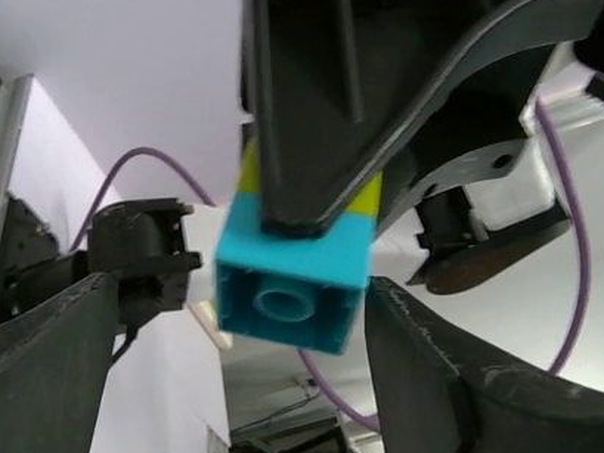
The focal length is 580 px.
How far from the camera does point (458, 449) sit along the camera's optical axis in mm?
77

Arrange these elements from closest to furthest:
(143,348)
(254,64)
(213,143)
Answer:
(254,64), (143,348), (213,143)

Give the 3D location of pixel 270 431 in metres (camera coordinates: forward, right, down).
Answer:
(2.747, -0.150, 0.971)

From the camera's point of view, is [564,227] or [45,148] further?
[45,148]

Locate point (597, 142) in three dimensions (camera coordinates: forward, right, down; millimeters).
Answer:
(981, 483, -138)

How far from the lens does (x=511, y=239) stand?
0.460 m

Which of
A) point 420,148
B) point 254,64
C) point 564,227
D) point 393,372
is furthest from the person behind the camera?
point 564,227

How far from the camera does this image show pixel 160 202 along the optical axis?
1.410 feet

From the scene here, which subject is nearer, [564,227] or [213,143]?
[564,227]

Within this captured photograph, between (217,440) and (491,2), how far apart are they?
839 millimetres

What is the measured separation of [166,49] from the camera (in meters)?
0.636

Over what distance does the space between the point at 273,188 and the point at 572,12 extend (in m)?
0.109

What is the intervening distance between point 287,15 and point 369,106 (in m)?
0.037

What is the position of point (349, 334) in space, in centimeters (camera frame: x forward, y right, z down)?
(13.3, 1.0, 2.4)

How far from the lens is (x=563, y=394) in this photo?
0.074 m

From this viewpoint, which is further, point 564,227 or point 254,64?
point 564,227

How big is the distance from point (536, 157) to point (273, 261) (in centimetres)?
34.6

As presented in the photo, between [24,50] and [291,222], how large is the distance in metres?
0.586

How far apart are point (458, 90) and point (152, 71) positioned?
51.5 cm

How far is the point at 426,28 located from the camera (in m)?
0.161

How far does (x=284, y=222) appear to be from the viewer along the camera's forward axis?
0.120m

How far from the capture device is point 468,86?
8.11 inches

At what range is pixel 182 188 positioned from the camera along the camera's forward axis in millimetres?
795
